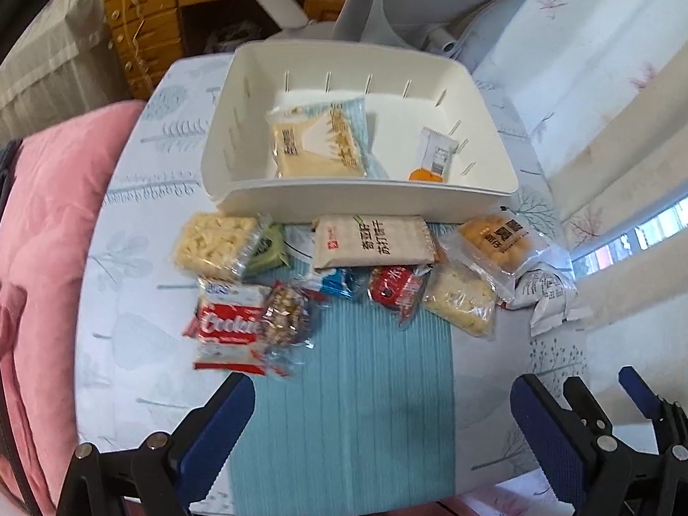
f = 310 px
Which way across the photo must the white plastic bin at 361,191 be dragged so that it reaches the red cookie pack at 229,331? Answer right or left. -> Left.
Keeping the red cookie pack at 229,331 where it is, which way must the tan biscuit pack at 371,243 be moved to reach it, right or left? -> Left.
To get to the tan biscuit pack at 371,243, does the large cracker pack at 322,143 need to travel up or down in the frame? -> Down.
For moving the red cookie pack at 229,331 to the white plastic bin at 361,191, state the direction in the image: up or down. -> Up.
